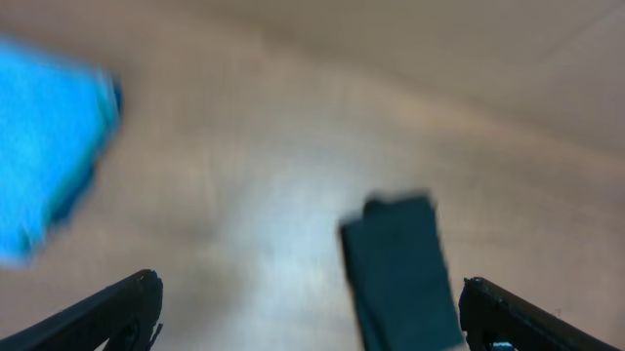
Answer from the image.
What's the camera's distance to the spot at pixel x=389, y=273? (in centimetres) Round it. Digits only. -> 49
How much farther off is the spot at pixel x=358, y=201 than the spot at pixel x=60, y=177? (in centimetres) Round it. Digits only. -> 17
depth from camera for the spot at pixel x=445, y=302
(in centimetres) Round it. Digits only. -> 50
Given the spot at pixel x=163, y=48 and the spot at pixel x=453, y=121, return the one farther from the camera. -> spot at pixel x=453, y=121
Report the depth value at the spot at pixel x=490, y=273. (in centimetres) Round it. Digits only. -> 57
